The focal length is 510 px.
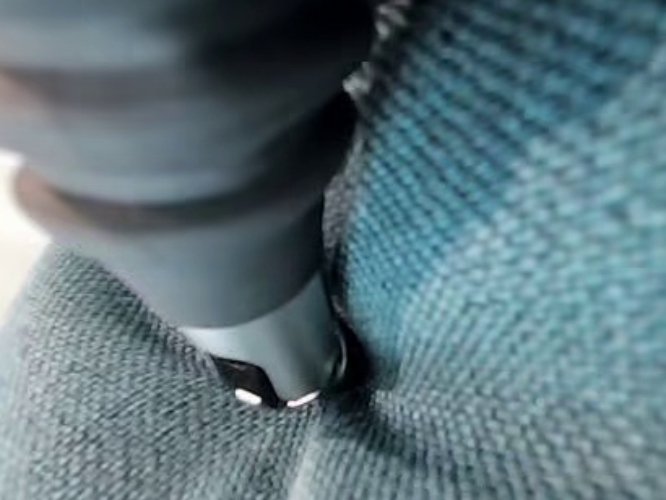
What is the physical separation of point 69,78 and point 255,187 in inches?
1.04

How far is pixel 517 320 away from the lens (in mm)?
73

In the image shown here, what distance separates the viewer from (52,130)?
6.8 cm

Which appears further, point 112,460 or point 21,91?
point 112,460

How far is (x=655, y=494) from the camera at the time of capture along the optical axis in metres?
0.060

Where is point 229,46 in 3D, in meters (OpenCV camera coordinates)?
(-0.012, -0.024, 0.063)

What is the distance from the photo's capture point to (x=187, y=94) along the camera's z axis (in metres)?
0.064

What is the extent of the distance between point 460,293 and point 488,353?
10mm

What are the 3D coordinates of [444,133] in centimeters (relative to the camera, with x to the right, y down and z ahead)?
(1.7, -1.8, 7.8)

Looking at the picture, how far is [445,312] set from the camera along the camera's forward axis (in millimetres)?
81

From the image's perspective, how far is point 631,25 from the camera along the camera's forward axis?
2.32 inches

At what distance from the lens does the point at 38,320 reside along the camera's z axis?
0.105 metres

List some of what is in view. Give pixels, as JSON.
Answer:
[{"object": "woven teal cloth", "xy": [556, 275]}]

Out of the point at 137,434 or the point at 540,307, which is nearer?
the point at 540,307

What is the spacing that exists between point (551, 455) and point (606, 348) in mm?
18

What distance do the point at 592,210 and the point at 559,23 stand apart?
0.95 inches

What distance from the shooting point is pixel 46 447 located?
0.308 ft
